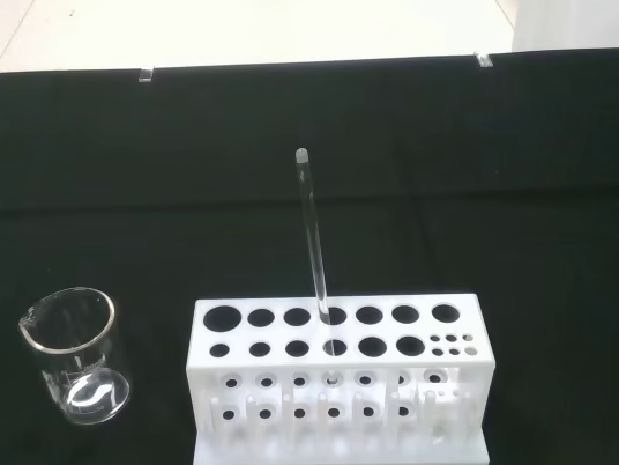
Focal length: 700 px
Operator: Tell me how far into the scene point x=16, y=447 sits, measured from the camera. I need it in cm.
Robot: 56.8 cm
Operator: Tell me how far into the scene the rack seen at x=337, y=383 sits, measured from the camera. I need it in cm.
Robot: 53.0 cm
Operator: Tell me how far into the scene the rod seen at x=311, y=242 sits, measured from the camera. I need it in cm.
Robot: 49.6 cm
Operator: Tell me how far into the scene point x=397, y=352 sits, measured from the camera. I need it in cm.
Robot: 52.4 cm
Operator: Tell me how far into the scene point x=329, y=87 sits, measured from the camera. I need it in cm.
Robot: 100.6 cm
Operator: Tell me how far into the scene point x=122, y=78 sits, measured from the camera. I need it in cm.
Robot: 103.0 cm
